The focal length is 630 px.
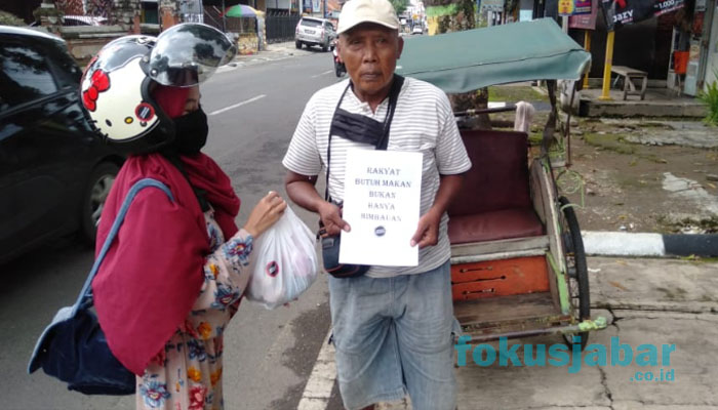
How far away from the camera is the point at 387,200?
2.18 m

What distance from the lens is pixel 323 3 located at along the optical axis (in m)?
68.5

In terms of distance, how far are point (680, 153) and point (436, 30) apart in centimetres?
371

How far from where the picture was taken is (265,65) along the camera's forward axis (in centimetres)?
2772

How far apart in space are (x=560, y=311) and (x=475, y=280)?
1.63 ft

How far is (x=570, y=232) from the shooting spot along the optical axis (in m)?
3.62

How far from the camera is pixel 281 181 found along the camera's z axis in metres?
7.52

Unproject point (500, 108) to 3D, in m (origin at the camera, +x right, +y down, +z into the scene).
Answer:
(0.94, -0.65, 4.18)

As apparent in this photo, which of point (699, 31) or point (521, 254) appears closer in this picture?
point (521, 254)

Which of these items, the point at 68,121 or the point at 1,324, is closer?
the point at 1,324

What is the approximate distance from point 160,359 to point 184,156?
0.63m

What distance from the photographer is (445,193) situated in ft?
7.47

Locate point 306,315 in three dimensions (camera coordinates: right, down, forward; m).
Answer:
(-0.37, 0.77, 4.34)

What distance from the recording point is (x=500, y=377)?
132 inches

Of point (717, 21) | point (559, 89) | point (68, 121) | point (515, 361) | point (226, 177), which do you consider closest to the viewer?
point (226, 177)

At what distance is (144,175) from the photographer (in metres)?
1.79

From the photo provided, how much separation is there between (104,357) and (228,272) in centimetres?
43

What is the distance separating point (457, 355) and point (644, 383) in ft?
3.20

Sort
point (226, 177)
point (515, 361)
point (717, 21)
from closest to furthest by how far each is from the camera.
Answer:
point (226, 177)
point (515, 361)
point (717, 21)

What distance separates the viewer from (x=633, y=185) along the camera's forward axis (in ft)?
22.3

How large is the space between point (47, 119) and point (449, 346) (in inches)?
146

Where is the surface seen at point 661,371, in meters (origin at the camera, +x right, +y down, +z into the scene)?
(1.62, 0.89, 3.35)

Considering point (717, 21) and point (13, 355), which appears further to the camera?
point (717, 21)
